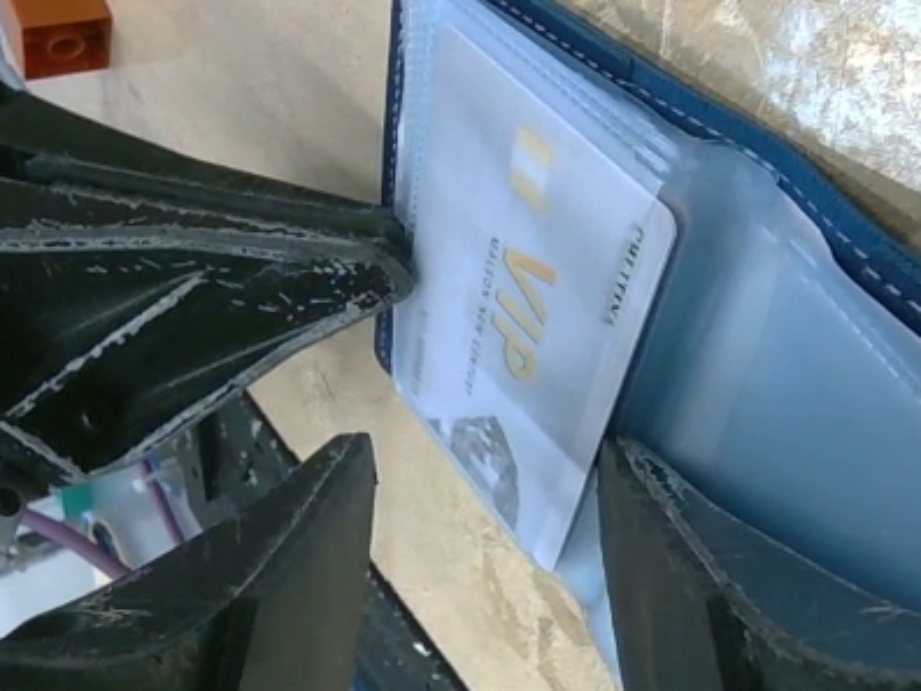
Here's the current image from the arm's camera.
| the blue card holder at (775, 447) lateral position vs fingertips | Right by 3.8cm. |
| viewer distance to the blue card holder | 11.6cm. |
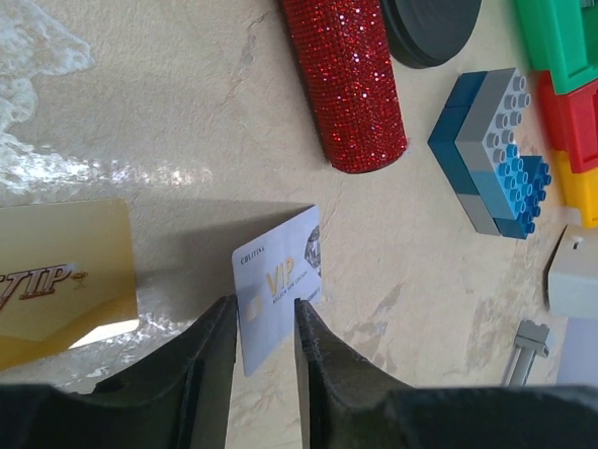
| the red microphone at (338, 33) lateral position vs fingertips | Right by 3.0cm. |
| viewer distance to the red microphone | 16.0cm. |
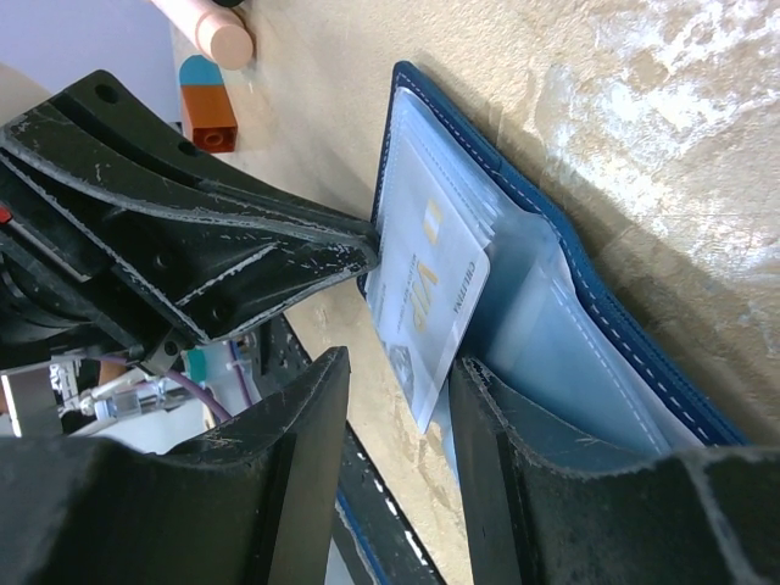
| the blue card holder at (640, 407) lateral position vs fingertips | Right by 4.7cm. |
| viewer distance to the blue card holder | 8.9cm. |
